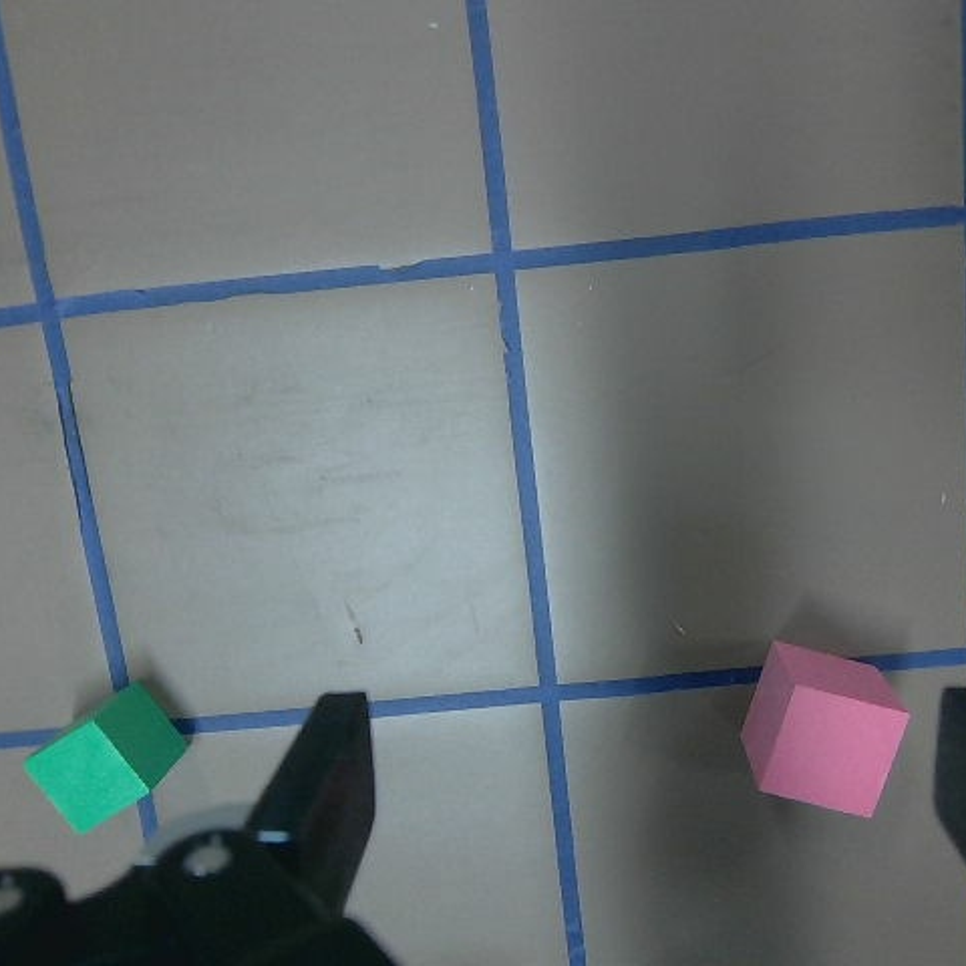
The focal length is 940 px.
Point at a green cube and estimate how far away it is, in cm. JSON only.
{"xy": [107, 763], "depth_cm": 47.5}
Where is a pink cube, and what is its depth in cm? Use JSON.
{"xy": [826, 719], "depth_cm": 45.6}
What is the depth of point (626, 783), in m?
0.529
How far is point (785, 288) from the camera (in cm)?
47.4
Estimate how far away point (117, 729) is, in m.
0.483
